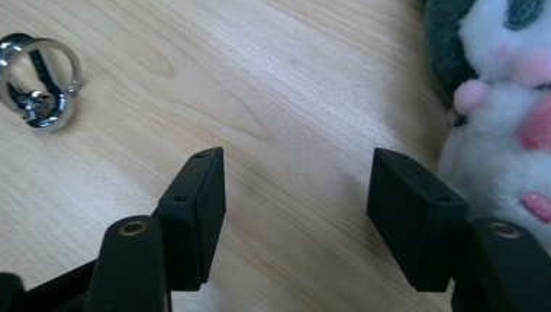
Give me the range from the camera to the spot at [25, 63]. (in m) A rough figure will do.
0.13 meters
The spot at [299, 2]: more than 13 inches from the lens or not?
no
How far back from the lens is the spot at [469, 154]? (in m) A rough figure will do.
0.08 meters
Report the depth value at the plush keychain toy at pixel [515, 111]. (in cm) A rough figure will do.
8 centimeters
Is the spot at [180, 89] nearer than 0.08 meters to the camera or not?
no
